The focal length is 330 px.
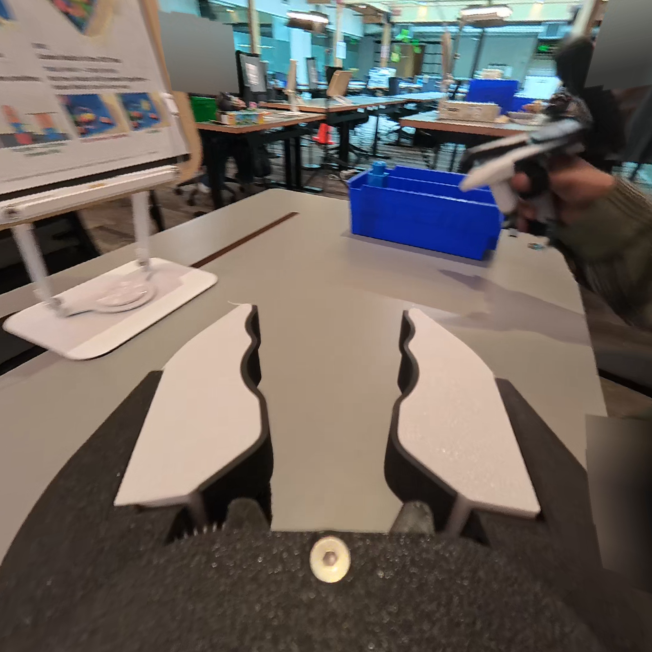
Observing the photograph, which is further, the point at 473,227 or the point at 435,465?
the point at 473,227

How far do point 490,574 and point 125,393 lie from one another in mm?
372

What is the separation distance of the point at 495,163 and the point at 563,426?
0.289m

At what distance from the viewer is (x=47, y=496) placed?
0.200 feet

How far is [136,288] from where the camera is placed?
19.02 inches

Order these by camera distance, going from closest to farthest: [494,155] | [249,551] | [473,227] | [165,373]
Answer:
[249,551]
[165,373]
[494,155]
[473,227]

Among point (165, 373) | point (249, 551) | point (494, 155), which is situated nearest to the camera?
point (249, 551)

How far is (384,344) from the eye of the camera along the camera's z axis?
1.338ft

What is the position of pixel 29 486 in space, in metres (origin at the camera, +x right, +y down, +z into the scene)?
(-0.231, 0.126, 0.261)

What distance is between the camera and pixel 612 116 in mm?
346

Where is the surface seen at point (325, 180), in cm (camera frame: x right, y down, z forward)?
(0.5, -171.8, 393.8)

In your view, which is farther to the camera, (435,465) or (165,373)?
(165,373)

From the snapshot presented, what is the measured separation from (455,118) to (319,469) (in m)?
2.067

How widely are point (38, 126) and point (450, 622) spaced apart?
460 millimetres

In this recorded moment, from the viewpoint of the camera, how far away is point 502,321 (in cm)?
45.4

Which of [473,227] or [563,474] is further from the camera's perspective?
[473,227]

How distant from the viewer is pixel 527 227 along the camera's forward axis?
432 mm

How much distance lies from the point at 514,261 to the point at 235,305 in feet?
1.677

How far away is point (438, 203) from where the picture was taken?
0.581 meters

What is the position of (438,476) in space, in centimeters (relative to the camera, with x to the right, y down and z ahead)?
(2.3, 3.0, 6.4)

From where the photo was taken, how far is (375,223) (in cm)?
66.2

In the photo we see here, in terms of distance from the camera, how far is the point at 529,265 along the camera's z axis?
1.968 ft

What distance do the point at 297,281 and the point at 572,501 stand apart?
1.618 ft
